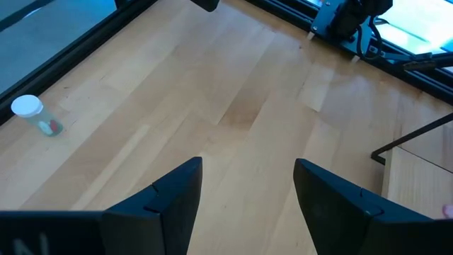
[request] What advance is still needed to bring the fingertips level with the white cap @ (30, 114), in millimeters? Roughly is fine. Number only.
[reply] 150
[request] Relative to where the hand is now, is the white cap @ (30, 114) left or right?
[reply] left
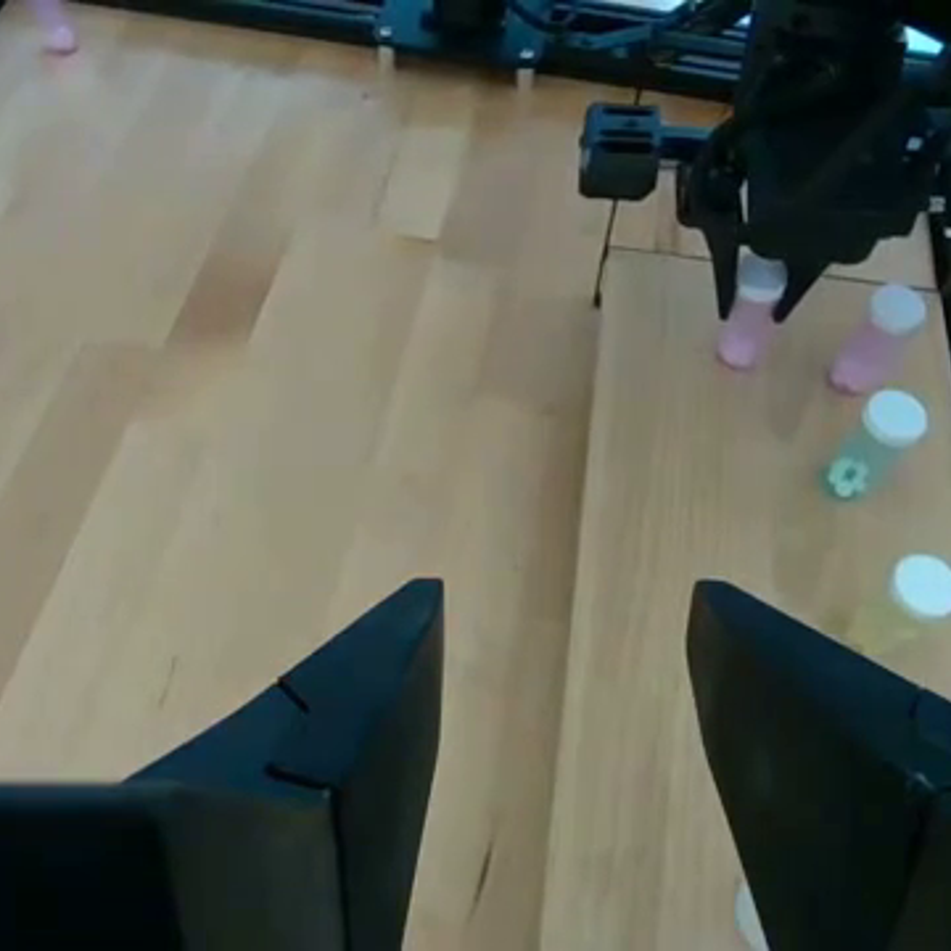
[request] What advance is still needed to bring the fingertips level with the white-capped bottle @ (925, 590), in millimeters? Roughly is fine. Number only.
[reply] 206
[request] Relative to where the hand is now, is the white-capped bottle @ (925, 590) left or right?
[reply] right
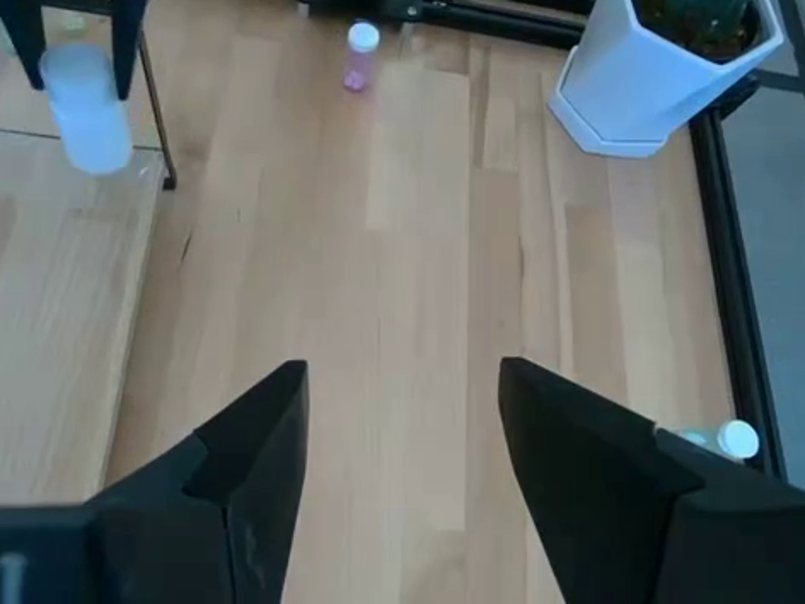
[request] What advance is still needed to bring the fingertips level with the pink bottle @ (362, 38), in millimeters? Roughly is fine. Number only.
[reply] 425
